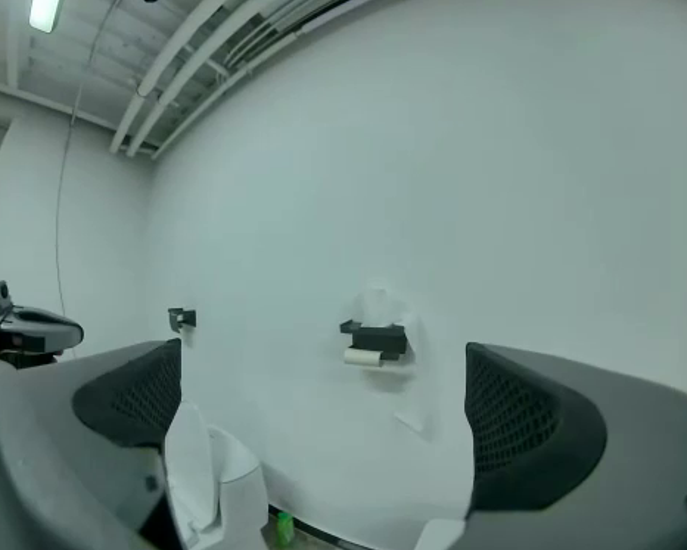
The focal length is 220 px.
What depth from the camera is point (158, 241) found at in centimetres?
142.9

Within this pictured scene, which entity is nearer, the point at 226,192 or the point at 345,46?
the point at 345,46

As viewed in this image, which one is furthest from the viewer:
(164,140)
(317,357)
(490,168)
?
(164,140)

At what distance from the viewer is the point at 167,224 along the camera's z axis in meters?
1.360

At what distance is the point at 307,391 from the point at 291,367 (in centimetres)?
10.4

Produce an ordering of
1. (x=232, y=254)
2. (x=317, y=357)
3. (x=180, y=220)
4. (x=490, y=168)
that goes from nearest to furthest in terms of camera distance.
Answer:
1. (x=490, y=168)
2. (x=317, y=357)
3. (x=232, y=254)
4. (x=180, y=220)

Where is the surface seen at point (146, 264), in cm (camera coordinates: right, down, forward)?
(-174.0, -3.6, 154.8)

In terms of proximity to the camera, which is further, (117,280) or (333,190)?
(117,280)

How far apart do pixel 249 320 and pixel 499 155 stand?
3.451 ft

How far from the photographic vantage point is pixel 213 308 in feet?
3.395

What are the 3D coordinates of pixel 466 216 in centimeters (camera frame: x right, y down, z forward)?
(32.8, -14.7, 54.4)

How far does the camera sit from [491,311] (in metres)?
0.517

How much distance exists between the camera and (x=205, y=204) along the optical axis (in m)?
1.108

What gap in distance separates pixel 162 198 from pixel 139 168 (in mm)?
661

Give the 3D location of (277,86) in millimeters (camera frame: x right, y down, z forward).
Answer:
(-328, -988, 886)

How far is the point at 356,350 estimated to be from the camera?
599 millimetres

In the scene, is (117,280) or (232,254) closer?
(232,254)

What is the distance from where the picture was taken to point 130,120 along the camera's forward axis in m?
1.009

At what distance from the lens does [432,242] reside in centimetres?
58.8

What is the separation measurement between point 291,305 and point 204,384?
2.692 ft

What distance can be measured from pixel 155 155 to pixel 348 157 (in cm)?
217.7

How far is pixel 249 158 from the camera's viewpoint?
0.943 metres

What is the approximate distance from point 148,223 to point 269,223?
5.598ft
